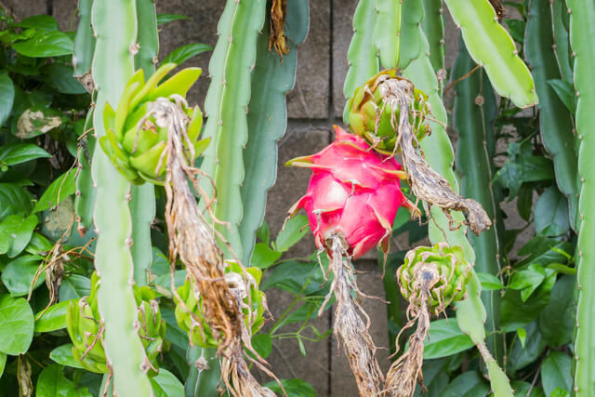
Estimate how far from the lens the pink dragon fruit at pixel 351,193 is. 26.0 inches
What's the as-the-crow-flies distance from the green flower bud at pixel 142,125 to the pink dragon fruit at pixel 351,193? 7.2 inches
I want to know how far the green flower bud at pixel 142,125 is from the camera. 22.5 inches
